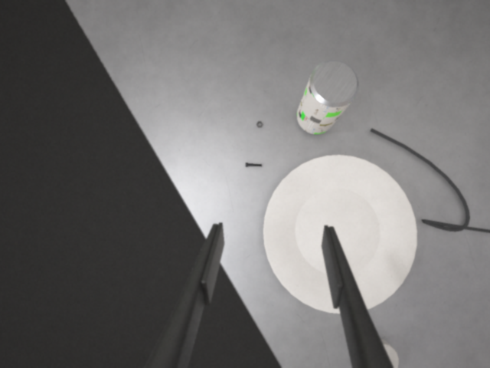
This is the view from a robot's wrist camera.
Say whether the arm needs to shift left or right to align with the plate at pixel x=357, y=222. right
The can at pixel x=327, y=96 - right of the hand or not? yes
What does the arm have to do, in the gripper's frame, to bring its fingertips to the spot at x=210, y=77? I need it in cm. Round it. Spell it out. eleven centimetres left, two centimetres up, thirty-nine centimetres forward
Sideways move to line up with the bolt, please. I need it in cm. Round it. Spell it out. four centimetres left
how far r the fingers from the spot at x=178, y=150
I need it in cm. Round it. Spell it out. thirty-six centimetres
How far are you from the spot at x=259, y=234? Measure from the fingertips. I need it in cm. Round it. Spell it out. thirty centimetres
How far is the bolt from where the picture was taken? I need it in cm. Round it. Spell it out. forty-five centimetres
